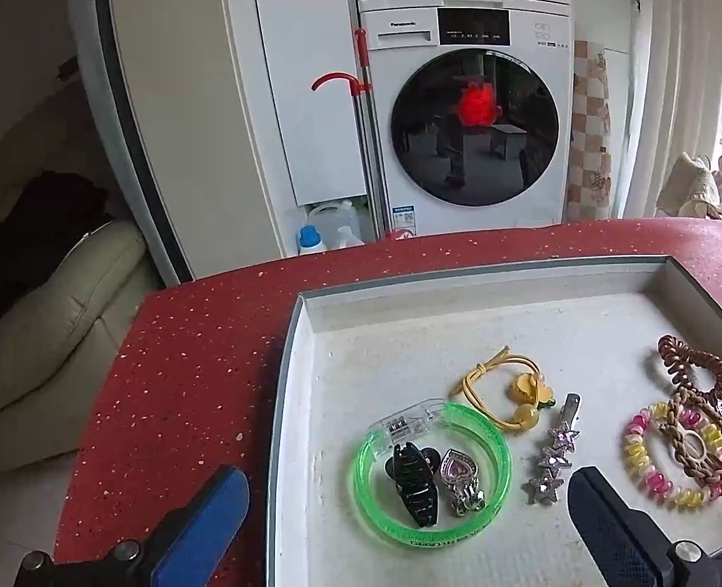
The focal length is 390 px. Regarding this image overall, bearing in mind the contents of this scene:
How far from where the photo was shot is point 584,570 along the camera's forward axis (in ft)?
0.375

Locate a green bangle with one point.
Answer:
[377,518]

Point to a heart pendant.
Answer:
(456, 471)

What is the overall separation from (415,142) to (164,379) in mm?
965

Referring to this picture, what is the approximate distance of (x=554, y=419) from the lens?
0.182 metres

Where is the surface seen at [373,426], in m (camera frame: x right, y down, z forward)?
(0.006, 0.066, 0.184)

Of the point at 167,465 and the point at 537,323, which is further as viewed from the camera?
the point at 537,323

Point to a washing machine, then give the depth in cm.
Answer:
(466, 118), 99.4 cm

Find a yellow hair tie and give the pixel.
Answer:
(503,386)

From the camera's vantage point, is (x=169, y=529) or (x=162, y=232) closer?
(x=169, y=529)

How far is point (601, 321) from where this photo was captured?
237 mm

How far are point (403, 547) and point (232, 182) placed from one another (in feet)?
2.726

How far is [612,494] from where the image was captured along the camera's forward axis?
0.073 metres

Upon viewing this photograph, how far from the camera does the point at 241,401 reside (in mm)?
240

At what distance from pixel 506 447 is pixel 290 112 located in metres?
1.081

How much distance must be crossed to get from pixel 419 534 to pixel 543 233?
31.0 cm

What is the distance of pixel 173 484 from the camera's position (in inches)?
7.69

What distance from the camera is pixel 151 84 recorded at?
0.662 metres

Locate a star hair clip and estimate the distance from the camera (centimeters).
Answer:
(553,462), 15.5 centimeters

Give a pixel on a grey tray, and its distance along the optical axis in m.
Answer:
(287, 404), 0.195 m

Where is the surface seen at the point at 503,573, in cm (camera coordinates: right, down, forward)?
(5.9, 11.8, 12.5)

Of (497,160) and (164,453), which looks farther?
(497,160)

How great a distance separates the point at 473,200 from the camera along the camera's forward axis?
114.4 centimetres
